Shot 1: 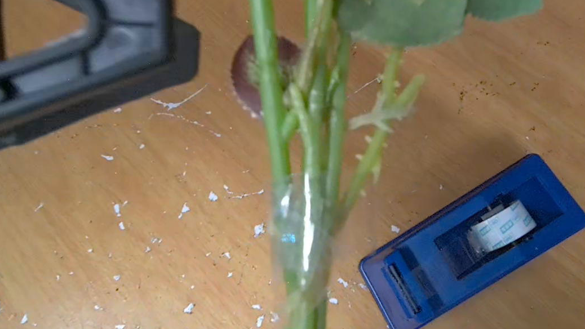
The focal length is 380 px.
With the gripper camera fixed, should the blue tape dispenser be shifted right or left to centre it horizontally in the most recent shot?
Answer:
left
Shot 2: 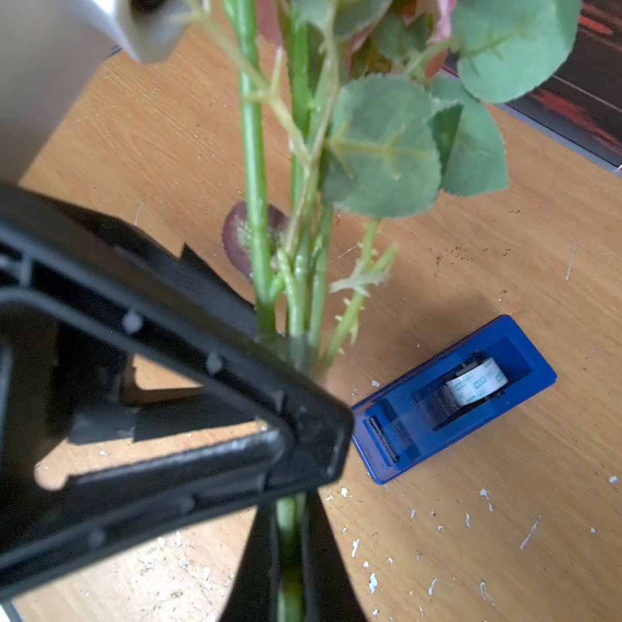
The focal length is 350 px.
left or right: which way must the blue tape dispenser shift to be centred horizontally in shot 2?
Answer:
left
